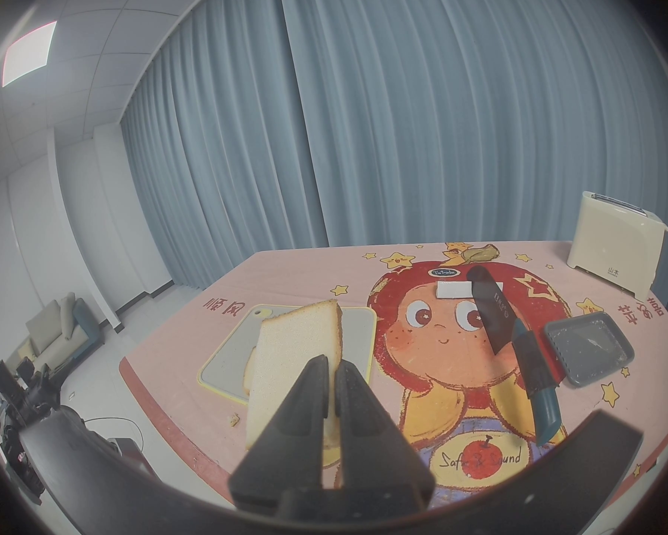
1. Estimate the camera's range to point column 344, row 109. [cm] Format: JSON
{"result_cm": 75.5}
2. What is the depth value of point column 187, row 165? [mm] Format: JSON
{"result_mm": 1311}
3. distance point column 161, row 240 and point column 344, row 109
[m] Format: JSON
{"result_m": 2.930}
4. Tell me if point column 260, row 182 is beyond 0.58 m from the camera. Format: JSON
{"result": true}
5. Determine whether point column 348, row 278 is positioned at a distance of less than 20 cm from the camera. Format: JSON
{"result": false}
